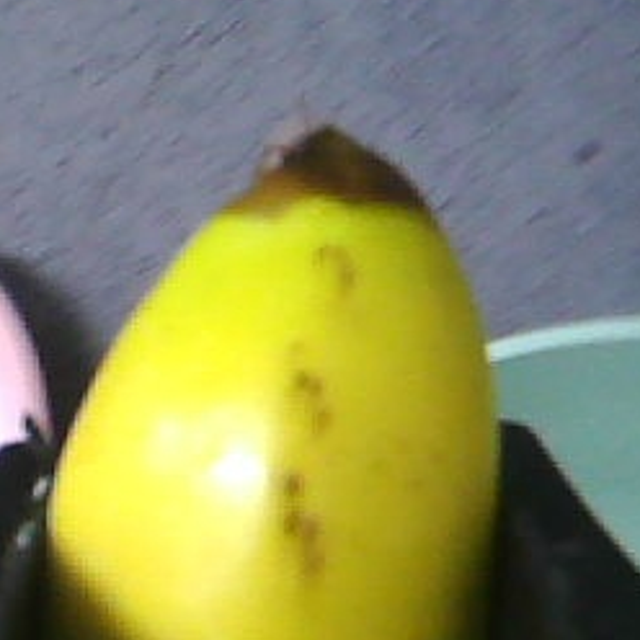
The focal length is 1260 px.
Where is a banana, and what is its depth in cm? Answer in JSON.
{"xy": [280, 478], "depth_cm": 8.6}
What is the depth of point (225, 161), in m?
0.388
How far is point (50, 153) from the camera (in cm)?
41.5
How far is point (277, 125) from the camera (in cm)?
38.7
